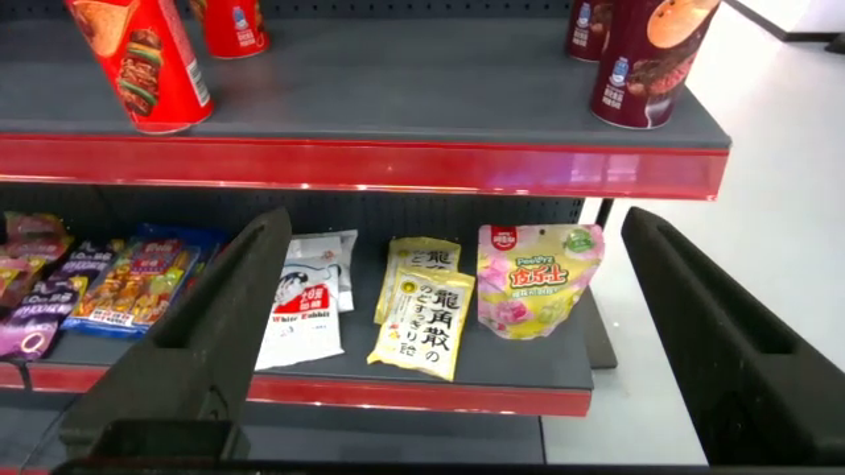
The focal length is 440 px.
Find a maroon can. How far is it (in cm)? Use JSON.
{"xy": [648, 60], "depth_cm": 30.8}
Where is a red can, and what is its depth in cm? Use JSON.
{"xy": [139, 60], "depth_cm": 30.6}
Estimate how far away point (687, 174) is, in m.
0.335
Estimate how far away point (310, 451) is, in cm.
97.9
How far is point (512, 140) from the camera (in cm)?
33.3
